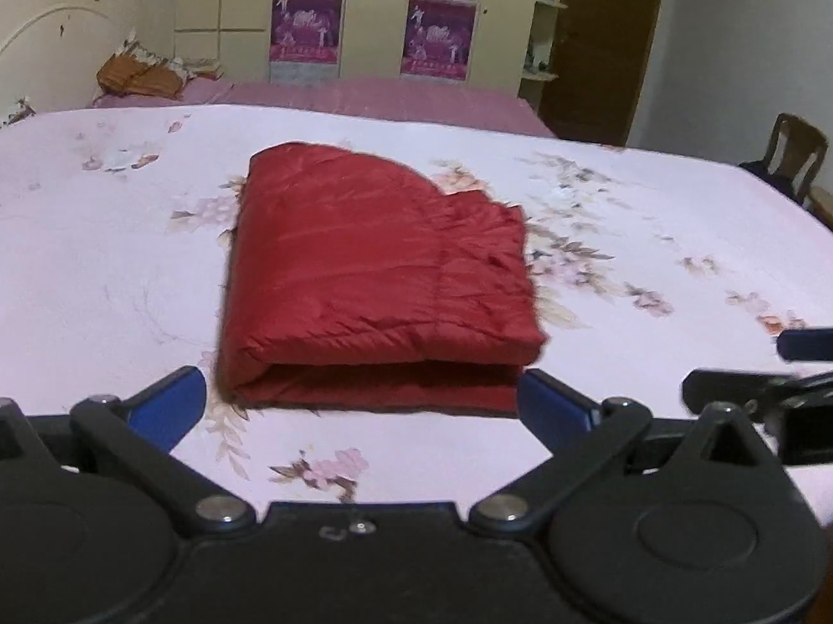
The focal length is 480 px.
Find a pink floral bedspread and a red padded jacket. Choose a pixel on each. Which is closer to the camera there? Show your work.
Pink floral bedspread: pixel (55, 270), depth ≈ 39.4 cm
Red padded jacket: pixel (376, 290), depth ≈ 31.9 cm
Comparison: 31.9 < 39.4
Answer: red padded jacket
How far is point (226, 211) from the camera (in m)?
0.514
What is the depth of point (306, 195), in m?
0.420
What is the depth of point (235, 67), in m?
2.479
